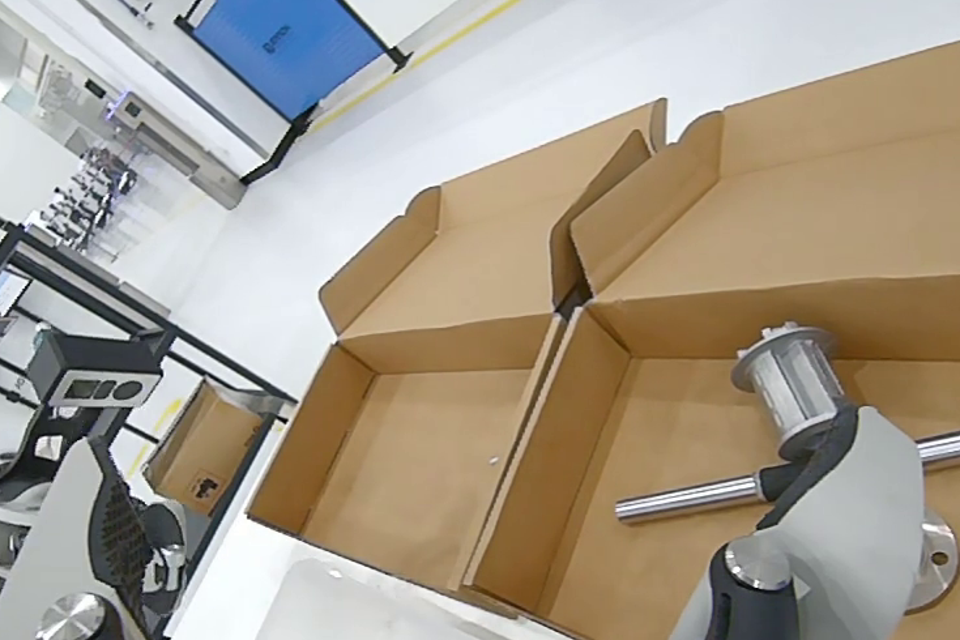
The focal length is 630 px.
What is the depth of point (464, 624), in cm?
46.3
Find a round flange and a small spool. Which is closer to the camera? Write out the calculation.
Round flange: pixel (938, 570), depth ≈ 28.4 cm
Small spool: pixel (788, 368), depth ≈ 34.5 cm
Depths: 28.4 < 34.5
Closer: round flange
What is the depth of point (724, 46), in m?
1.77
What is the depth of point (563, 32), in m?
2.53
